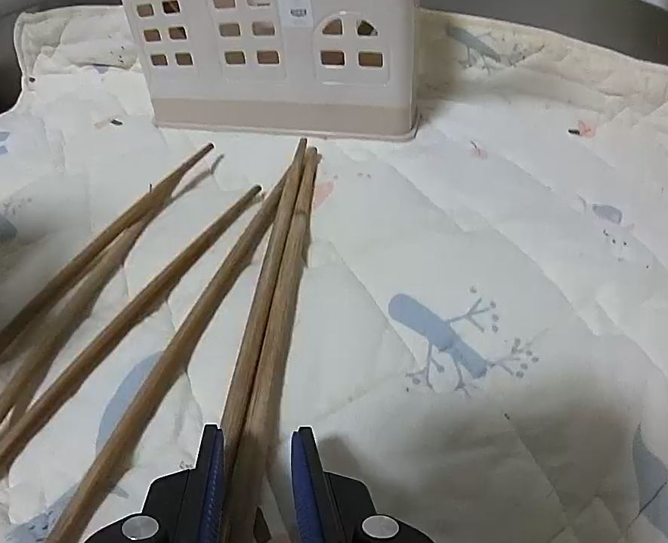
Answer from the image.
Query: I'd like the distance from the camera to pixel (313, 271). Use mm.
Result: 194 mm
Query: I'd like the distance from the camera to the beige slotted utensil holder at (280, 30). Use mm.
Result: 247 mm
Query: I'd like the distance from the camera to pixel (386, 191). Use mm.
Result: 240 mm
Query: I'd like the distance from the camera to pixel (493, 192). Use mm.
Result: 243 mm
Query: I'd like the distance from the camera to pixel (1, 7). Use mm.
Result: 383 mm
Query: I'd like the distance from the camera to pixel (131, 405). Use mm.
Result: 141 mm
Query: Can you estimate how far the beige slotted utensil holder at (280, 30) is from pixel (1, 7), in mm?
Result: 417 mm
